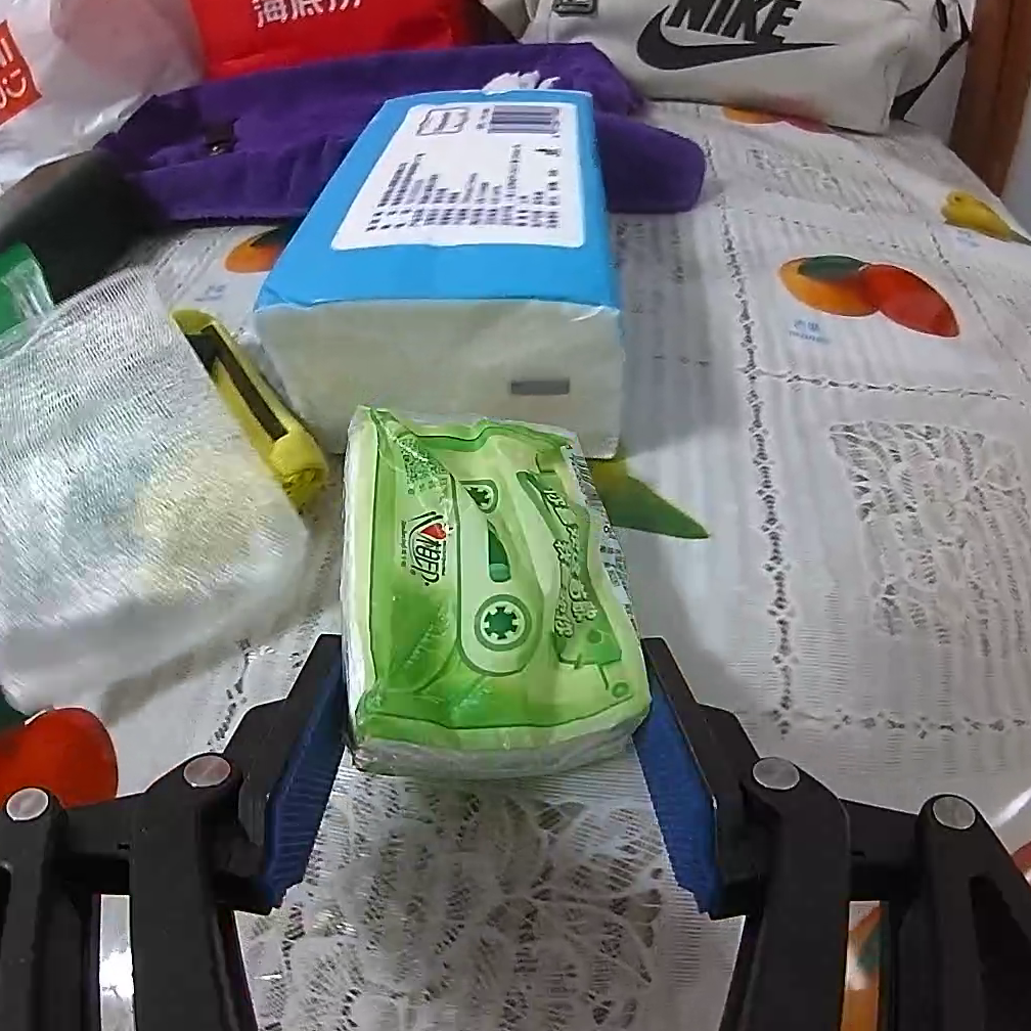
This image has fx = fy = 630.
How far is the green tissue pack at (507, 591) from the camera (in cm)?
11.3
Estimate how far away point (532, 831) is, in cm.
11.1
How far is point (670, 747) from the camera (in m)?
0.088
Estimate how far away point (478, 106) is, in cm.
20.7
